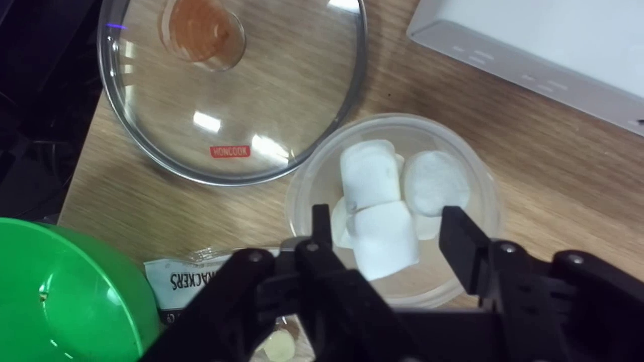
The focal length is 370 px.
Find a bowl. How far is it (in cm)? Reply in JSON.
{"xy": [401, 289], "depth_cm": 23.0}
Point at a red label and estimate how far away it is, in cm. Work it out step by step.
Pixel: (220, 151)
Opposite edges: (210, 152), (249, 151)
Size in pixels = √((249 - 210)² + (152 - 151)²) = 39 px
Physical size ≈ 2.4 cm
Distance from the camera = focal length × physical size / size in pixels = 370 × 2.4 / 39 = 22.8 cm
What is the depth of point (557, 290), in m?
0.12
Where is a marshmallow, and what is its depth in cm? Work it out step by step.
Pixel: (434, 180)
Opposite edges: (404, 191), (464, 174)
Size in pixels = √((464 - 404)² + (191 - 174)²) = 62 px
Physical size ≈ 2.8 cm
Distance from the camera = focal length × physical size / size in pixels = 370 × 2.8 / 62 = 16.7 cm
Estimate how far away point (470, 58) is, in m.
0.20
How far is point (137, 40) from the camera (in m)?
0.24
